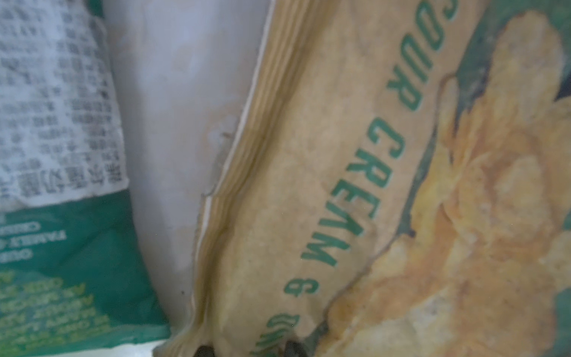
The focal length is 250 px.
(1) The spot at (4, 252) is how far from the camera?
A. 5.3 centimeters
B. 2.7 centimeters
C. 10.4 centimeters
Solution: A
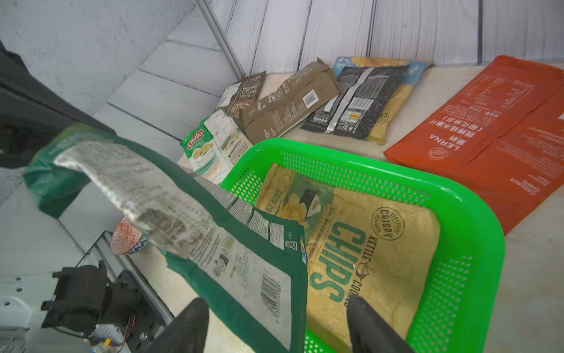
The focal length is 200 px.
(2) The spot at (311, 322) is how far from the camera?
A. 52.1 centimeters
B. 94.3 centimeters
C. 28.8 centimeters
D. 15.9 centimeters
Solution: C
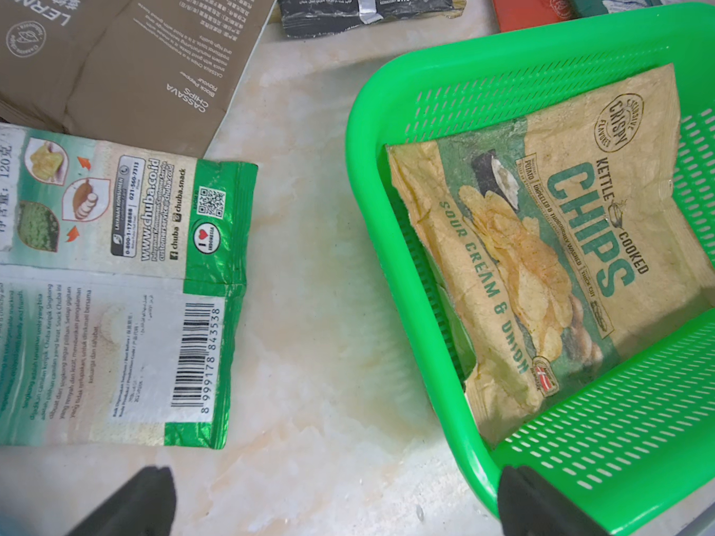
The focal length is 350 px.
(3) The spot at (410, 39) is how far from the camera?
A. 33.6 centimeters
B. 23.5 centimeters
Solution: A
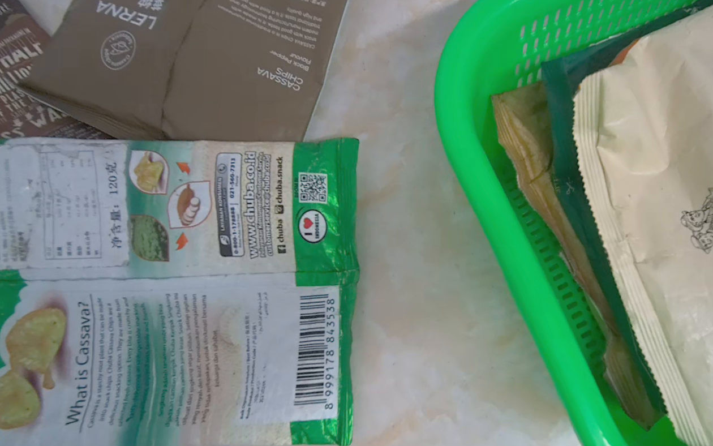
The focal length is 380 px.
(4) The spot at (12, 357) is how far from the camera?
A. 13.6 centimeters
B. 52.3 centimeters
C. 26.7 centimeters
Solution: C
